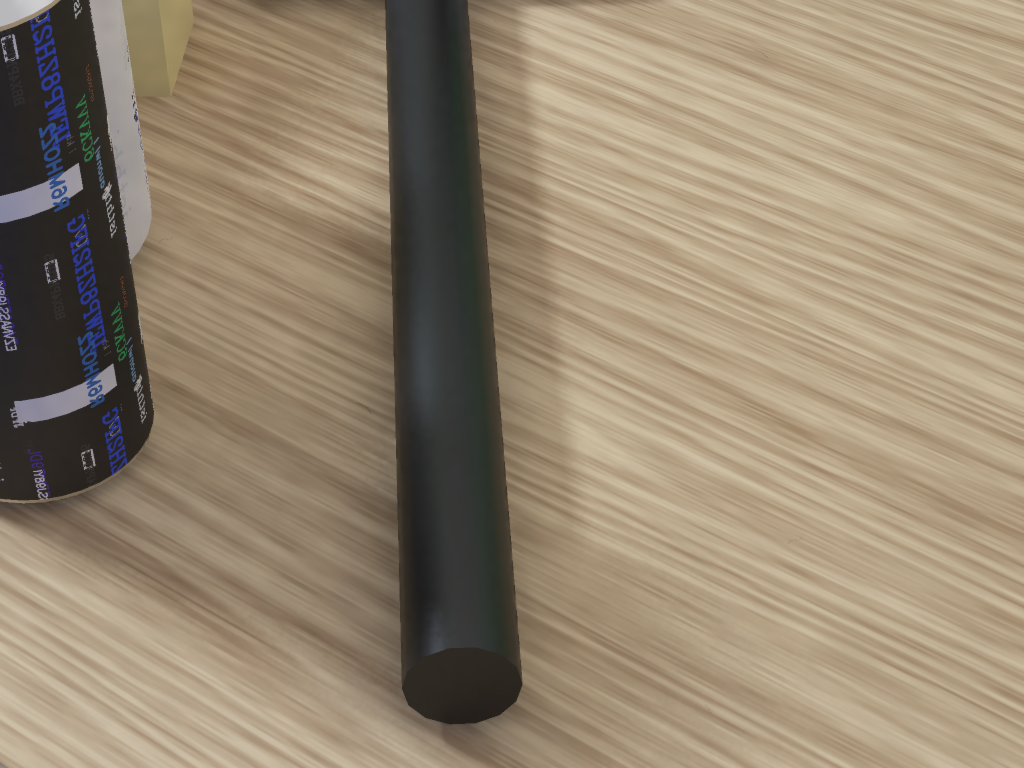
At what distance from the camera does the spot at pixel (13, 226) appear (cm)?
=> 42.5
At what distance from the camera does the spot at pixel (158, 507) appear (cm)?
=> 48.1
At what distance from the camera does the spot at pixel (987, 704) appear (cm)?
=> 43.8
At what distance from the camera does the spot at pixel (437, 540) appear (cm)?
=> 43.9
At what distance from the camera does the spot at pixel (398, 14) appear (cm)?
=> 60.1
